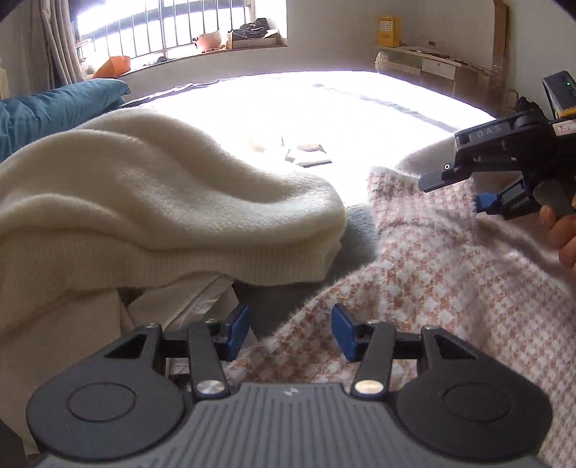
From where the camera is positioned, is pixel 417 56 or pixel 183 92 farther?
pixel 417 56

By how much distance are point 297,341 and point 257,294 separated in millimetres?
47

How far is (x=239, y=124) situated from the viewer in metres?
0.45

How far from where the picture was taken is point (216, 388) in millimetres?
61

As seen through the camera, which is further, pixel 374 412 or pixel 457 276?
pixel 457 276

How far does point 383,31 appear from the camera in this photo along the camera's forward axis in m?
1.38

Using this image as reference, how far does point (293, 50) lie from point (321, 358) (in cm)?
182.6

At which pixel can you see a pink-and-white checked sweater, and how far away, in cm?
(449, 273), 20.2 cm

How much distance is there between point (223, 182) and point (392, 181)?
0.22 m

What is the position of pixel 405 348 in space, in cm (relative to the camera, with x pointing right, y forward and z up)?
(4.3, 9.0, -3.7)

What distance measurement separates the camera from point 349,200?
0.28 meters

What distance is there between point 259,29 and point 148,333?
2.17 metres

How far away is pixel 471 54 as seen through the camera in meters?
1.25

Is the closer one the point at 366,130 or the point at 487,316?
the point at 487,316

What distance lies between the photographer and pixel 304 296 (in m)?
0.19

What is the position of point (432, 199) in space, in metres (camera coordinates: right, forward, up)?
(0.170, 0.286, 0.060)

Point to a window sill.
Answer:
(201,54)

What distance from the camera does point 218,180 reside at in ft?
0.64

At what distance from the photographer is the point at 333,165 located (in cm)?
34.3
